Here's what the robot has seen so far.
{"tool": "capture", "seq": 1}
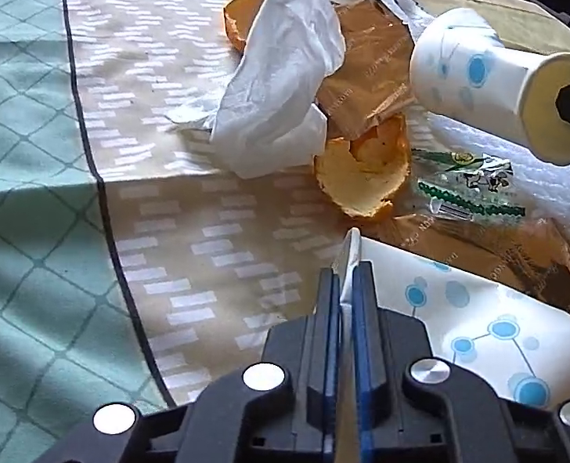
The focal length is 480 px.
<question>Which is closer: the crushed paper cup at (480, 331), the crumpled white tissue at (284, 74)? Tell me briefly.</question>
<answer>The nearer one is the crushed paper cup.</answer>
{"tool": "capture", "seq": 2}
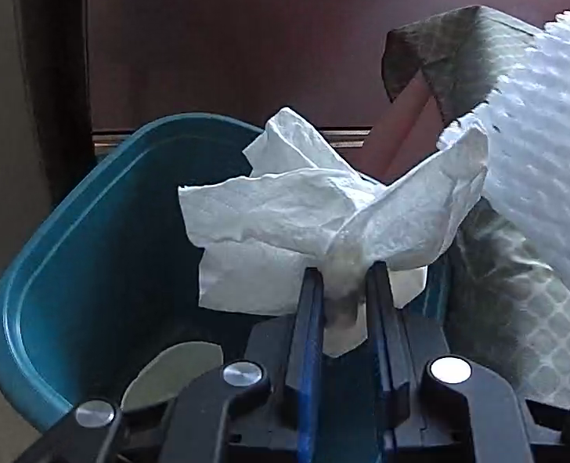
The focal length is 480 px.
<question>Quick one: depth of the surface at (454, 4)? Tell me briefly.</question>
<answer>About 20.2 in from the camera.</answer>
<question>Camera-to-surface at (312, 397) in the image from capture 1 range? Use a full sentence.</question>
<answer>The surface at (312, 397) in the image from capture 1 sits about 3.4 in away.</answer>
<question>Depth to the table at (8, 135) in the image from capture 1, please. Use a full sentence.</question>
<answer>The table at (8, 135) in the image from capture 1 sits about 7.6 in away.</answer>
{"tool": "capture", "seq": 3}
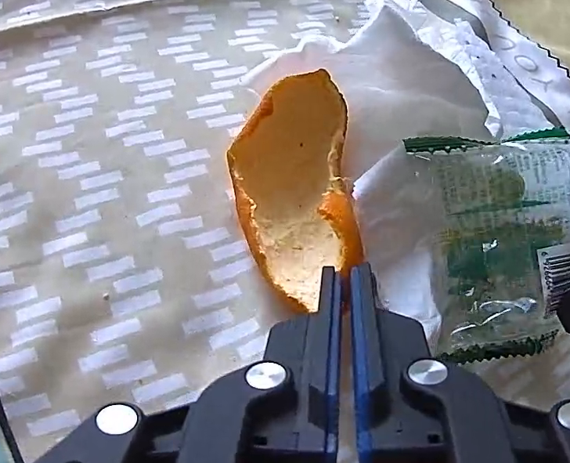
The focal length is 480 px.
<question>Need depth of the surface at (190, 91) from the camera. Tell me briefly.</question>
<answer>Roughly 7.8 in.</answer>
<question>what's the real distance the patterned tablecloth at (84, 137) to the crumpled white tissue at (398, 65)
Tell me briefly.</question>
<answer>Looks like 4.8 in.</answer>
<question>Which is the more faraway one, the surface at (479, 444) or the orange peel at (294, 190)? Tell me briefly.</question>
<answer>The orange peel at (294, 190) is further.</answer>
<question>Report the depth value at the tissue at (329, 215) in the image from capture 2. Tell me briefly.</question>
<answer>Roughly 5.0 in.</answer>
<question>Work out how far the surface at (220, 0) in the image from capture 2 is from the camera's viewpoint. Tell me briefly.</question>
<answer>Depth: 17.8 in.</answer>
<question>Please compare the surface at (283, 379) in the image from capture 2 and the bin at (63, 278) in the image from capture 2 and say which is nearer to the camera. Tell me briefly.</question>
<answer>Closer: the surface at (283, 379) in the image from capture 2</answer>
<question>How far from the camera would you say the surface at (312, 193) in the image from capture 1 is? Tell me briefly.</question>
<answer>8.8 in.</answer>
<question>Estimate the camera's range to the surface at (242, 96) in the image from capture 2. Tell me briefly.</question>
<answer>I'd say 22.5 in.</answer>
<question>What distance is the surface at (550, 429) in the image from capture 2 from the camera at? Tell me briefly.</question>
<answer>2.6 in, roughly.</answer>
